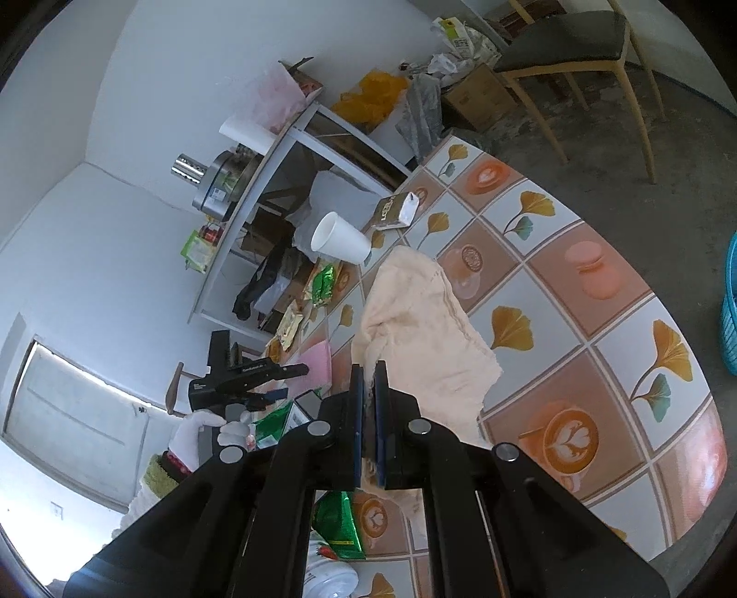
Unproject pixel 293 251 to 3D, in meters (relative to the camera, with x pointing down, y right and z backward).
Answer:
(-0.297, -0.400, -1.539)

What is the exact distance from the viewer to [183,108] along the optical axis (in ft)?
5.04

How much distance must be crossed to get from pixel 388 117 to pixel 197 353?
80.20 inches

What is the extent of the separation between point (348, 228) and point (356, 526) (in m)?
0.42

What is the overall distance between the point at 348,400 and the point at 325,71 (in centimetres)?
217.7

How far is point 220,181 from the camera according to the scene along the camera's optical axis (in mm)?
947

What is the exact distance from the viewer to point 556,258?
200 mm

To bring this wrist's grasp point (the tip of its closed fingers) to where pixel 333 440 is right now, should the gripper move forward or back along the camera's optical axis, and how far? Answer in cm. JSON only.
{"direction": "back", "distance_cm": 5.2}

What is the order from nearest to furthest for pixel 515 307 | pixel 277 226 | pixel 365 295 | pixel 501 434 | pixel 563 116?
pixel 501 434 < pixel 515 307 < pixel 365 295 < pixel 563 116 < pixel 277 226

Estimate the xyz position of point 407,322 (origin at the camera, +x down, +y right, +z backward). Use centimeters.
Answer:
(0.9, 2.1, -13.9)

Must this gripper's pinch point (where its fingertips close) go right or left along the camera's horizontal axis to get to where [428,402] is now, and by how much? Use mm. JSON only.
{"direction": "right", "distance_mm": 29}

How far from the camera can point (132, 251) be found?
175.7 centimetres

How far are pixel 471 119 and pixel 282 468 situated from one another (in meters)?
1.49

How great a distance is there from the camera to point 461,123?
1.15m

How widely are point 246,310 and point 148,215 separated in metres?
1.66

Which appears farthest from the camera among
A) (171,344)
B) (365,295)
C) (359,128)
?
(171,344)

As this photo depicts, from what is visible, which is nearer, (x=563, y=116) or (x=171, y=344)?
(x=563, y=116)

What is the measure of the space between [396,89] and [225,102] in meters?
1.33

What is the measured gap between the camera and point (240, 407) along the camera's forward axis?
356 millimetres

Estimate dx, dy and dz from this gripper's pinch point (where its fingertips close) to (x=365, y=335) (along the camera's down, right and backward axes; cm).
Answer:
(-2.2, -0.1, -0.6)

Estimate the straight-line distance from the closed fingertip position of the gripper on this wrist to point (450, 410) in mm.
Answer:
45

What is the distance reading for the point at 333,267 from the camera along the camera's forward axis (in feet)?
1.69

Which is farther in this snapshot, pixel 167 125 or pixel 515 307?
pixel 167 125

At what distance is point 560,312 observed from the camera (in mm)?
179

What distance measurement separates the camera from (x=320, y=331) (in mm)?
507

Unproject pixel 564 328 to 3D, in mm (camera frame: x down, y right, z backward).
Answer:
(18, 147, -172)
